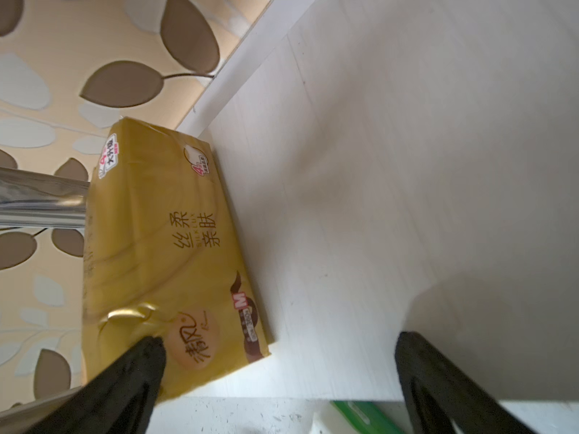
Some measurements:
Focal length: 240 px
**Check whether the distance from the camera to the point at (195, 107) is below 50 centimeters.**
Yes.

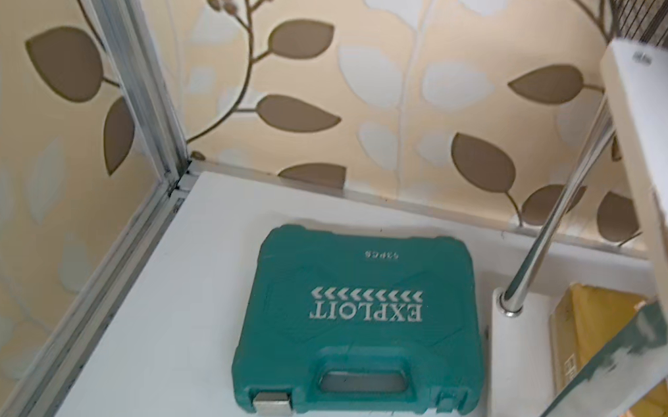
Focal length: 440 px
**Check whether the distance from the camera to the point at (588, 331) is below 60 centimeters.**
Yes.

